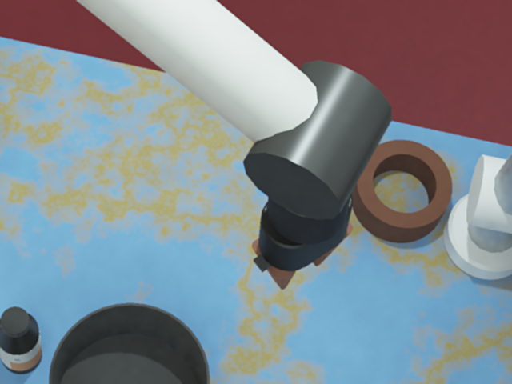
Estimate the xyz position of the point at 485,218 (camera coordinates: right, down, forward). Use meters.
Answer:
(0.252, 0.029, 1.575)

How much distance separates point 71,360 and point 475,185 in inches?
19.41

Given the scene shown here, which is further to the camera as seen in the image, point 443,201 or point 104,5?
point 443,201

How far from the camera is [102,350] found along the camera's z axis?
161.7cm

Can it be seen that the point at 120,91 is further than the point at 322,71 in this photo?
Yes

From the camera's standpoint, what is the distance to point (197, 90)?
3.681 feet

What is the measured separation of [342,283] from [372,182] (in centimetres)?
12.4

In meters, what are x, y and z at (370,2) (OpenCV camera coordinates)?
(0.234, -0.387, 2.918)

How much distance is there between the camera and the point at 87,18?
2843mm

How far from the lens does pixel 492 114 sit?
283.9cm

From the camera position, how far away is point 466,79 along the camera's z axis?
286.5cm

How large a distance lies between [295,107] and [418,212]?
1.893ft

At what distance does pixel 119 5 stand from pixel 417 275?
0.72 m

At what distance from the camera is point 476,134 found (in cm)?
281.8

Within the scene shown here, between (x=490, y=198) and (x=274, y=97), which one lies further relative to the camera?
(x=490, y=198)

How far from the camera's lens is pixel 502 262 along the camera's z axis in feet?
5.48

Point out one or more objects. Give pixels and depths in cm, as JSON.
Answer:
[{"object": "bottle", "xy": [19, 341], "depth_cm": 151.3}]

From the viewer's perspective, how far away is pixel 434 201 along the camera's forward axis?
1.68m
